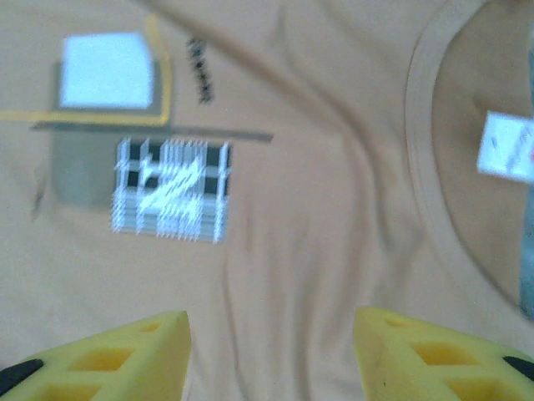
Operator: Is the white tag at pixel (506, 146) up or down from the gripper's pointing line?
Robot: up
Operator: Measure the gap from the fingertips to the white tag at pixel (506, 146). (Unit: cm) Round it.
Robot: around 13 cm
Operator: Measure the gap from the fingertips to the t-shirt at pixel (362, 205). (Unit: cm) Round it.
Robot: around 10 cm
